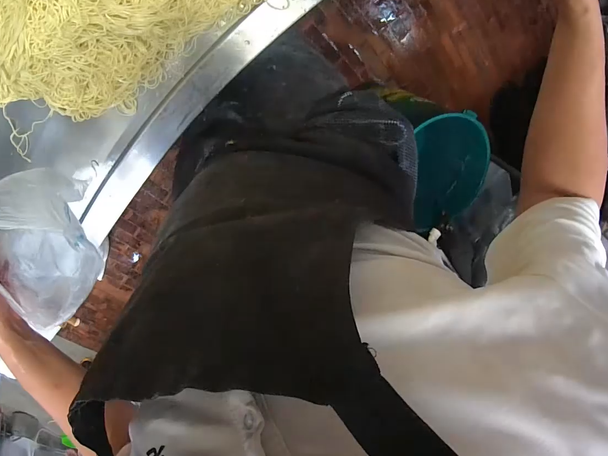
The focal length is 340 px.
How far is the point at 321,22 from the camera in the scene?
113.8 centimetres

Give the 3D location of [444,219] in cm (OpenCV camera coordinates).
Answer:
(51.8, -3.6, 118.0)

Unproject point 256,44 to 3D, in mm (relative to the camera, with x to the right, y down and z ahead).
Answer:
(-67, -249, 411)

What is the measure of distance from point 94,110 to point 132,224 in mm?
192

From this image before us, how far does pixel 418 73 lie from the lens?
135.5 cm

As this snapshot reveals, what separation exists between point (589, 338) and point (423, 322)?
0.10 meters

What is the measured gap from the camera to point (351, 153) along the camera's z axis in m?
0.38

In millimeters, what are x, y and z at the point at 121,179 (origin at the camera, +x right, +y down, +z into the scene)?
(-282, -77, 468)

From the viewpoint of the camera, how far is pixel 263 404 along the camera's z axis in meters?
0.17

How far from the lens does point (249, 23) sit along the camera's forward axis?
0.39 meters

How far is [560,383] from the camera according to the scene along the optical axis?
0.378ft

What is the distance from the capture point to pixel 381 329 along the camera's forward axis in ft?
0.53

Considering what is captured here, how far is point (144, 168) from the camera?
1.537 ft

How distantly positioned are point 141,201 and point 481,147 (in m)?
1.02

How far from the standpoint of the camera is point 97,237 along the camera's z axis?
1.622ft

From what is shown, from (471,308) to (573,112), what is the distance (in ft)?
0.86
